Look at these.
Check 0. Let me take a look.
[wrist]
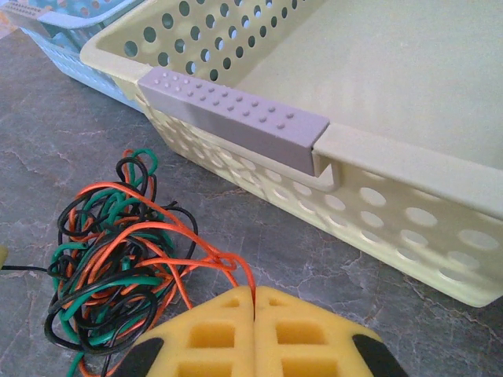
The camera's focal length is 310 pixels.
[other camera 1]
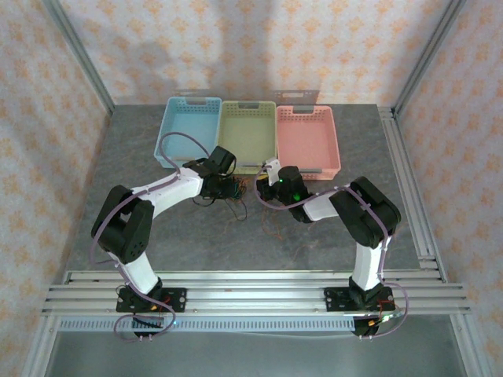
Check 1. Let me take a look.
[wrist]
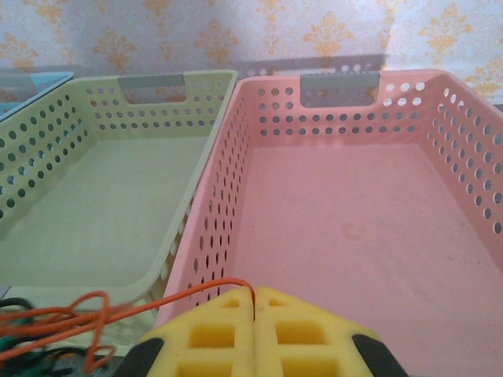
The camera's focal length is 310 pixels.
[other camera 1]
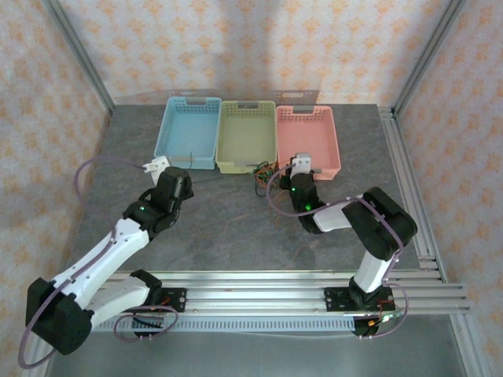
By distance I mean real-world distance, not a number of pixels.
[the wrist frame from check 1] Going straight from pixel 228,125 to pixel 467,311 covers 215mm.
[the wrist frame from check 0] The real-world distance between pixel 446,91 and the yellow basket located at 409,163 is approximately 152mm.
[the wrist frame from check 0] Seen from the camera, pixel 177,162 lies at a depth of 208mm.
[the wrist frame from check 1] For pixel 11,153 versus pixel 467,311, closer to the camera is pixel 467,311.
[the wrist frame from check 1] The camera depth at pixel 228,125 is 262mm.
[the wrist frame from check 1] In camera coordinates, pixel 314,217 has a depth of 268mm.
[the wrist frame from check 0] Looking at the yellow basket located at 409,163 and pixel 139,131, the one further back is pixel 139,131.
